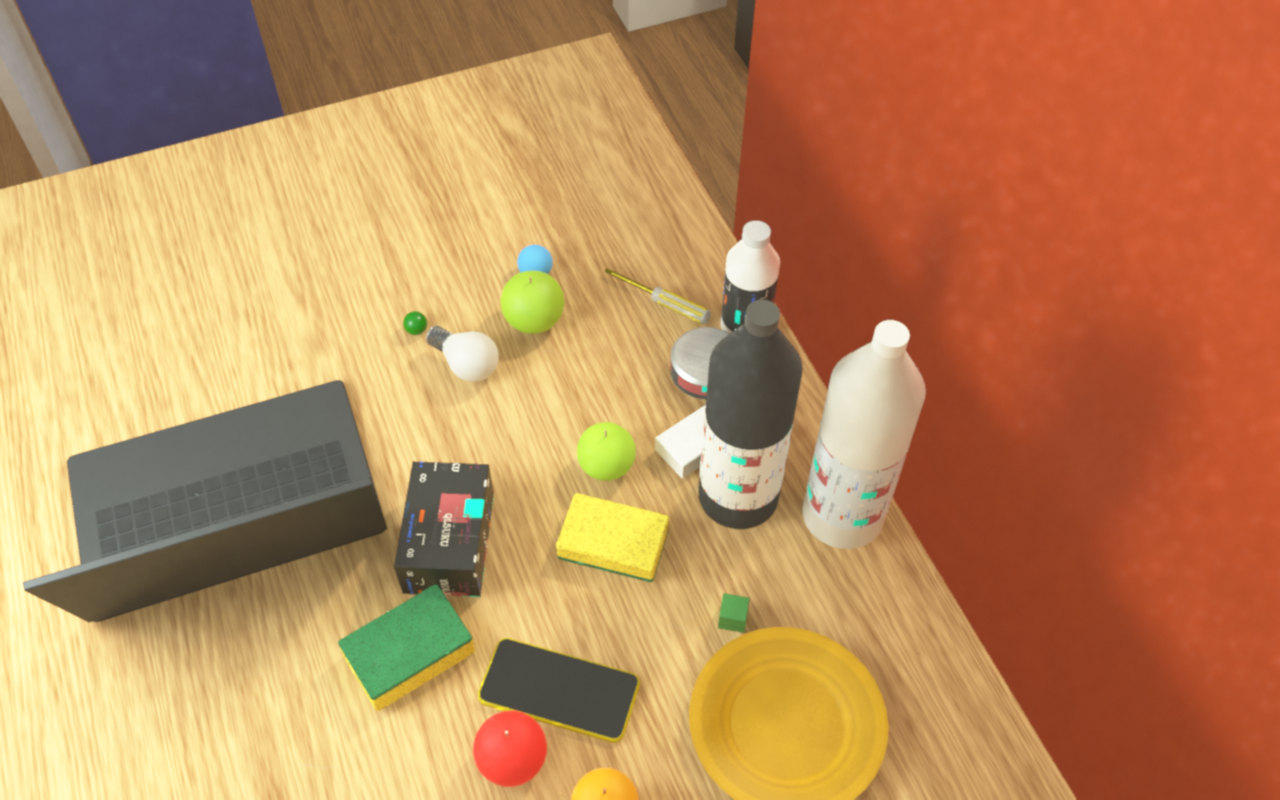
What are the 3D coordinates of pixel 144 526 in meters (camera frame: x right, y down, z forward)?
(-0.523, 0.134, 1.332)

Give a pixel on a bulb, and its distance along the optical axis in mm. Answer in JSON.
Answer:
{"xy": [465, 352], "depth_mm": 1416}

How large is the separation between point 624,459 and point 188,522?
1.529 feet

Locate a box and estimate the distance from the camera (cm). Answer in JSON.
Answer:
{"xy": [445, 528], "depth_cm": 127.7}

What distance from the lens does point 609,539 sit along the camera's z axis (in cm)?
130.8

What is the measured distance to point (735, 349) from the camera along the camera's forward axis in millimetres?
1148

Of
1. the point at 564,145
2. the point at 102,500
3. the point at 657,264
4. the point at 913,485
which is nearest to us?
the point at 102,500

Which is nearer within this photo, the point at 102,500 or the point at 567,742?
the point at 567,742

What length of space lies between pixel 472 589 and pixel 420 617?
6.3 cm

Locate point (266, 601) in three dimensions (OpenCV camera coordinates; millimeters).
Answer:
(-384, 207, 1296)

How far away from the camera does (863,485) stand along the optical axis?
1.23 m

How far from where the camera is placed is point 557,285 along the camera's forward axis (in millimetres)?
1473

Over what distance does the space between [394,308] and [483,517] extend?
0.35 m

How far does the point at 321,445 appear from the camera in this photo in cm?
139.2

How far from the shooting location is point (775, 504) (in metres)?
1.35

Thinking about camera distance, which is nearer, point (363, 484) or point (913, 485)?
point (363, 484)

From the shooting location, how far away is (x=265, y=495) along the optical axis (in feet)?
4.44

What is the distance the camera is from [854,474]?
3.997 ft

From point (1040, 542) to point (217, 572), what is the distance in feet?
3.23
